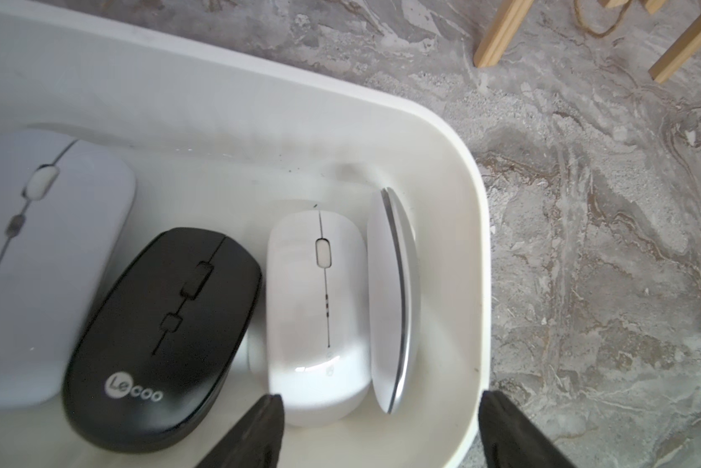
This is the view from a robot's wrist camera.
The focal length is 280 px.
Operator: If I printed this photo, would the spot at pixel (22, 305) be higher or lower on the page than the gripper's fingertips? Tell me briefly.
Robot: In the photo, the spot at pixel (22, 305) appears higher than the gripper's fingertips.
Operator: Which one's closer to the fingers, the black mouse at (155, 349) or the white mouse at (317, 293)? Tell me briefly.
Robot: That would be the white mouse.
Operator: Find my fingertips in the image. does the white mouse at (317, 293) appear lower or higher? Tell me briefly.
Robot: In the image, the white mouse at (317, 293) appears higher than the fingertips.
